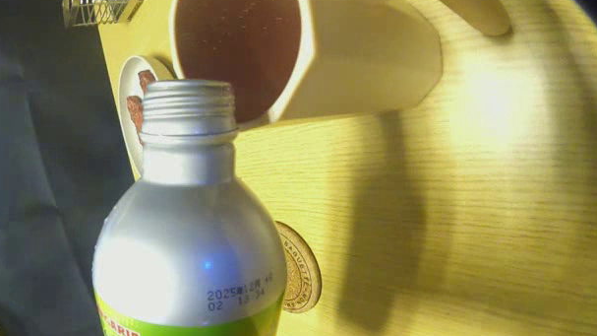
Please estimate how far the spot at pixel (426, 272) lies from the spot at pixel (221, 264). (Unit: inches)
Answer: 6.1 inches
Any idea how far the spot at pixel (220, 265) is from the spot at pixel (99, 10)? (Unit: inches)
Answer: 20.2 inches
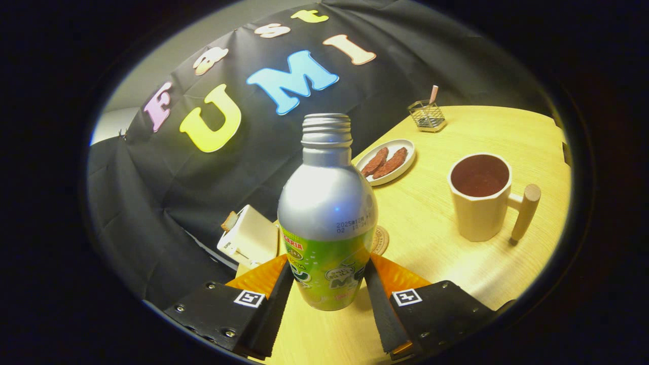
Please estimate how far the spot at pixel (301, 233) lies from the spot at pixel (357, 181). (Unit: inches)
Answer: 1.7 inches
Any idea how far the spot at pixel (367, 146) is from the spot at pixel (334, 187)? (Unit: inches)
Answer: 26.1 inches
